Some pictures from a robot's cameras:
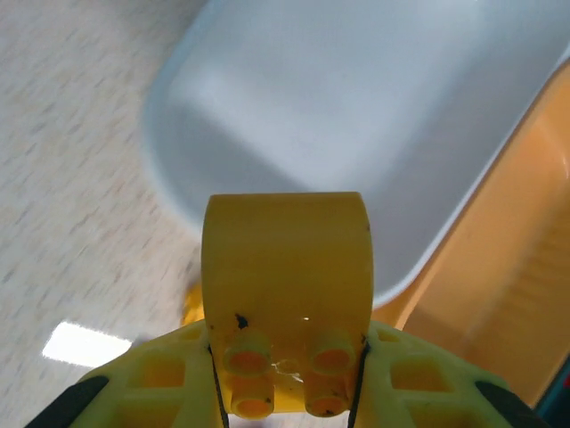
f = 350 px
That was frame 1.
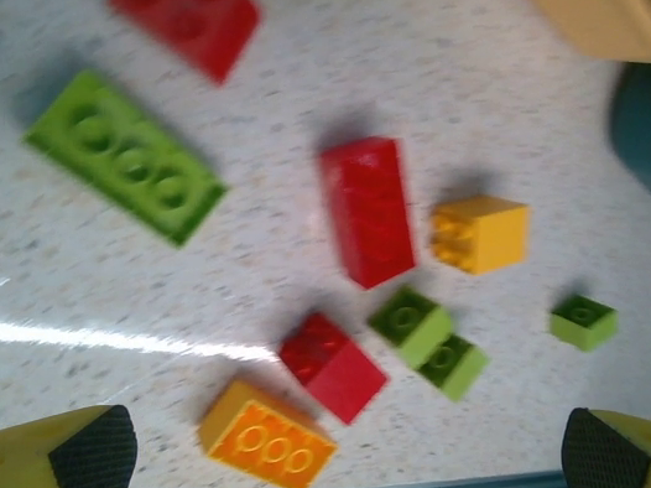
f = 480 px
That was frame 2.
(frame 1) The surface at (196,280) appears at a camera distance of 21.8 centimeters.
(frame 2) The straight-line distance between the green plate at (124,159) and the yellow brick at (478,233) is 16.2 centimeters.
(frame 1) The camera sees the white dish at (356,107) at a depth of 22.6 centimeters.
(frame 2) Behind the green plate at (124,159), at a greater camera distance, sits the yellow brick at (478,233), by 6.4 centimeters.
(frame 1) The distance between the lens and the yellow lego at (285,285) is 6.9 centimeters.
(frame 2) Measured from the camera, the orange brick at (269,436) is 22.2 centimeters away.
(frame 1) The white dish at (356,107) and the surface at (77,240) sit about 18.6 centimeters from each other.
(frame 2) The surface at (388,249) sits 22.4 centimeters from the camera.
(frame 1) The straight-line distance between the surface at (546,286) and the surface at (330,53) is 25.1 centimeters.
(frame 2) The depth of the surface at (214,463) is 23.7 centimeters.
